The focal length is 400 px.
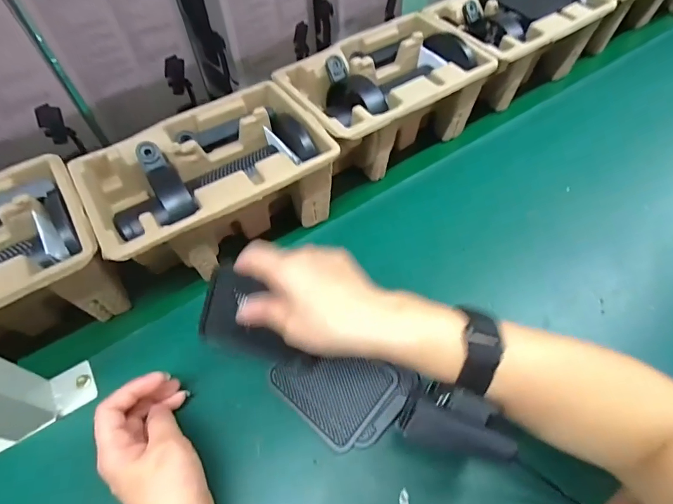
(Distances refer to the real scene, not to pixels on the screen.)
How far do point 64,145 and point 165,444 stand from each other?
40.7 cm

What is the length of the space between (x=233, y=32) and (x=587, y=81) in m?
0.531

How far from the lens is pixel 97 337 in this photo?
39.9 centimetres

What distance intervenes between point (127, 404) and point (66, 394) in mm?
100

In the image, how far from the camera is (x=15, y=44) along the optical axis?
0.406 m

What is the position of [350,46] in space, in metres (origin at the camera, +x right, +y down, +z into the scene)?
(0.018, -0.255, 0.491)

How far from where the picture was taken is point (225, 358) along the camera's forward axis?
1.227 ft

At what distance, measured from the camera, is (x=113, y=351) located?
38.4cm

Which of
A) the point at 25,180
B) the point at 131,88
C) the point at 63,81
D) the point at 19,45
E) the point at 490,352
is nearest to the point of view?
the point at 490,352

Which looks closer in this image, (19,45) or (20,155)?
(19,45)

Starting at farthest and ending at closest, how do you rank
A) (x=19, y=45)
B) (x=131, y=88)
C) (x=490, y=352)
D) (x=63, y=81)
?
1. (x=131, y=88)
2. (x=63, y=81)
3. (x=19, y=45)
4. (x=490, y=352)

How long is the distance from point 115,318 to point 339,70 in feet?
1.211

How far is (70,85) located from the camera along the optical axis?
456 mm

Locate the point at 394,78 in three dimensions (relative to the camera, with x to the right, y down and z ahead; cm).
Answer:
(7.5, -22.3, 50.9)

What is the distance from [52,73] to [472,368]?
524 mm

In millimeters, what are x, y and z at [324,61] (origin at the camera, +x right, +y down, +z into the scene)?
(-14, -222, 460)

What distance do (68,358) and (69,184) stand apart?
0.539 feet

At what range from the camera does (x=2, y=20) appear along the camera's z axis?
1.274 feet

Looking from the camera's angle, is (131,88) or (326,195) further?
(131,88)

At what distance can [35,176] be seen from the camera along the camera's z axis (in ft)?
1.214

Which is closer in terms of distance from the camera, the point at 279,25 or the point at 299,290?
the point at 299,290

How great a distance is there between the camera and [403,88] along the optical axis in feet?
1.404

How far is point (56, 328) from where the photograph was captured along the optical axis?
40.1 centimetres
